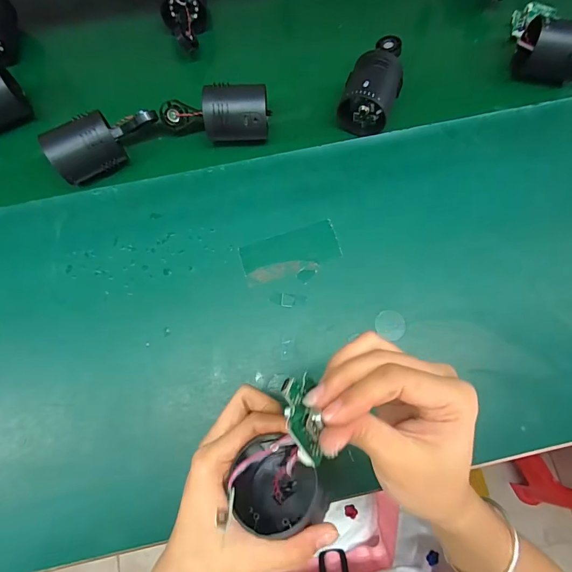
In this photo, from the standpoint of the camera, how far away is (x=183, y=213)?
0.385 m

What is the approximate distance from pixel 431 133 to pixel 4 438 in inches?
20.85

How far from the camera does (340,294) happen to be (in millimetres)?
357

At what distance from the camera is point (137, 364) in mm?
341

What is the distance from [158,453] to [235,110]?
33.9 centimetres

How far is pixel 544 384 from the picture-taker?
330 millimetres

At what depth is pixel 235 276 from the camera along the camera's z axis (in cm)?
36.4

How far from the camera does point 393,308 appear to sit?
35.5cm

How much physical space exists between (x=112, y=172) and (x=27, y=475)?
309 mm

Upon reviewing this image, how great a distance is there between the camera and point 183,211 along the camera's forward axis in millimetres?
386

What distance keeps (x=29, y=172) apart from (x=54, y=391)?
324 mm

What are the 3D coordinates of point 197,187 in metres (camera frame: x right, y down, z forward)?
(-0.097, -0.108, 0.393)

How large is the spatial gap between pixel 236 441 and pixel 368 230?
252mm

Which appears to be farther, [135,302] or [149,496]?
[135,302]

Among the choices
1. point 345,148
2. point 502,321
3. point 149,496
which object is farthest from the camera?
point 345,148

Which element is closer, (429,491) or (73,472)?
(429,491)

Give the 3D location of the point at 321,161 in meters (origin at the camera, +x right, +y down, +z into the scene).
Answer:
(0.039, -0.137, 0.396)

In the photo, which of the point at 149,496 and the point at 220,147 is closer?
the point at 149,496

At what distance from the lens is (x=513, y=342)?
344 millimetres

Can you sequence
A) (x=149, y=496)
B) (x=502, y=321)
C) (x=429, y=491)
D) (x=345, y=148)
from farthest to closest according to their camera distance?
1. (x=345, y=148)
2. (x=502, y=321)
3. (x=149, y=496)
4. (x=429, y=491)

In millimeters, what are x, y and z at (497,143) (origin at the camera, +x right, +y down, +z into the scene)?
(239, -161, 406)

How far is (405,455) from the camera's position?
0.186m

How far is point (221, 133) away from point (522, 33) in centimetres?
38.8
